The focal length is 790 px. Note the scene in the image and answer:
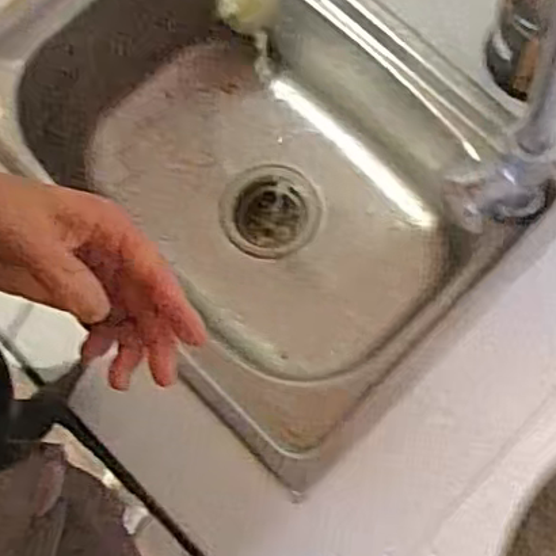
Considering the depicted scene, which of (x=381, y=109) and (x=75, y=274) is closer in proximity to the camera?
(x=75, y=274)

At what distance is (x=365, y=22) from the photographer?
2.422 feet

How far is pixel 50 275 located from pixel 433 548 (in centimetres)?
37.3

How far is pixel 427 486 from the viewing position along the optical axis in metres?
0.629

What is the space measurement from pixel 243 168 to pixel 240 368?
12.33 inches

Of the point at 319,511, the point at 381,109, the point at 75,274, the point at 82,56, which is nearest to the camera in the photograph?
the point at 75,274

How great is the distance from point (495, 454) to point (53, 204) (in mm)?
396

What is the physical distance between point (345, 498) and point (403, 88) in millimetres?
384

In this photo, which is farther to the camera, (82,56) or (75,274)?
(82,56)

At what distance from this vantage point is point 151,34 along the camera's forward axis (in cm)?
92.6

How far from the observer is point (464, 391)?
2.123ft

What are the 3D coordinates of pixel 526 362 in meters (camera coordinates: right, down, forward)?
(0.211, 0.072, 0.652)

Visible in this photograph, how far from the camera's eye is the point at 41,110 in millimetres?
936

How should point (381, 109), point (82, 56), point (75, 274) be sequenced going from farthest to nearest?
point (82, 56), point (381, 109), point (75, 274)

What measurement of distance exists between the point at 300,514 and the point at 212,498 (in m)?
0.071

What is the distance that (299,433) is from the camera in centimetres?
65.3

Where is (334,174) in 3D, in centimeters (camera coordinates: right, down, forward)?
(6.5, -11.8, 89.8)

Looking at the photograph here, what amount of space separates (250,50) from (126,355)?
55.5cm

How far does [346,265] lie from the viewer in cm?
86.7

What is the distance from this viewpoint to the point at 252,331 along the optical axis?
853mm

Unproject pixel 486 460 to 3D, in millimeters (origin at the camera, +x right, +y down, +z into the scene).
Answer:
(169, 148, 630)

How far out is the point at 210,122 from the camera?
94.0 centimetres

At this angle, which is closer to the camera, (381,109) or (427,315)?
(427,315)
